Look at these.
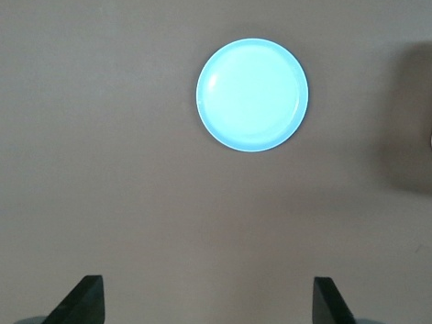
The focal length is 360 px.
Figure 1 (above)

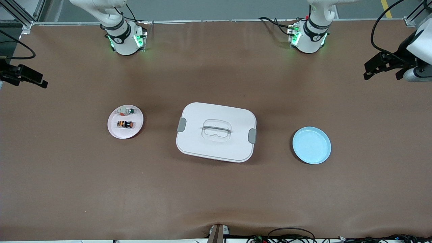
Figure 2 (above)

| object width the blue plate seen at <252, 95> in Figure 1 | 19 centimetres. |
